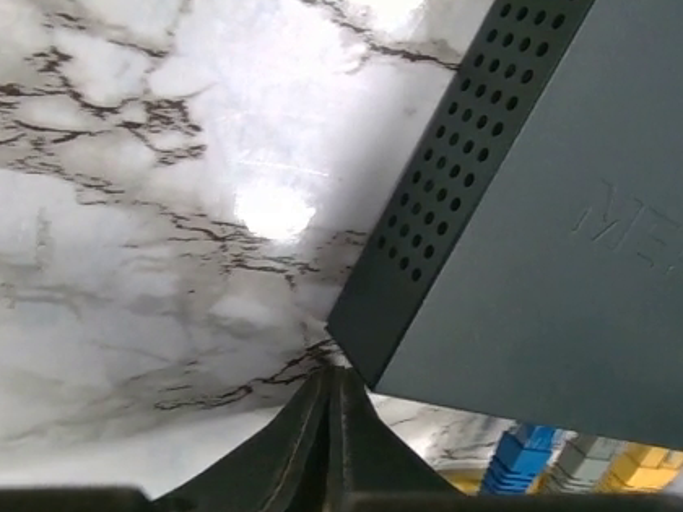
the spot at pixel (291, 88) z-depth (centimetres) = 11.7
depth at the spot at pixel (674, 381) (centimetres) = 16.6
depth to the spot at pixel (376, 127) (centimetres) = 12.7
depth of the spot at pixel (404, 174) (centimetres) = 13.2
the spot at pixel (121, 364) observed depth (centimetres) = 12.8
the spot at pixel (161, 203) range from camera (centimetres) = 11.6
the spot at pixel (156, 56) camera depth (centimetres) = 10.6
